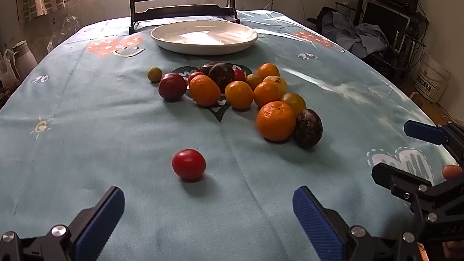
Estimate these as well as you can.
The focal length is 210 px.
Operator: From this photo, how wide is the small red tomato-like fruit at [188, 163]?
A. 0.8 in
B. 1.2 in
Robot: B
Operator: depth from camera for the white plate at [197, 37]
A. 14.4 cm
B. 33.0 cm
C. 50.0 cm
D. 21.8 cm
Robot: C
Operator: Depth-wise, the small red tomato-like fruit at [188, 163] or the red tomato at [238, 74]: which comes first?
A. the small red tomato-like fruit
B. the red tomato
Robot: A
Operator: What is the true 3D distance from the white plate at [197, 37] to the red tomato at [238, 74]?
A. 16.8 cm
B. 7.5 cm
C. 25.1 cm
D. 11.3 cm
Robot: C
